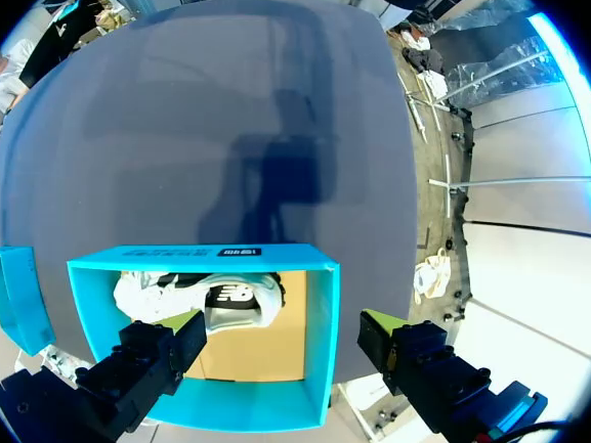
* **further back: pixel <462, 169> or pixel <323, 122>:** Pixel <462, 169>.
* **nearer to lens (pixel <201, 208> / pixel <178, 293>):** Pixel <178, 293>.
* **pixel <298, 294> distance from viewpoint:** 361 mm.
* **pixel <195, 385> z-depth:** 314 mm.
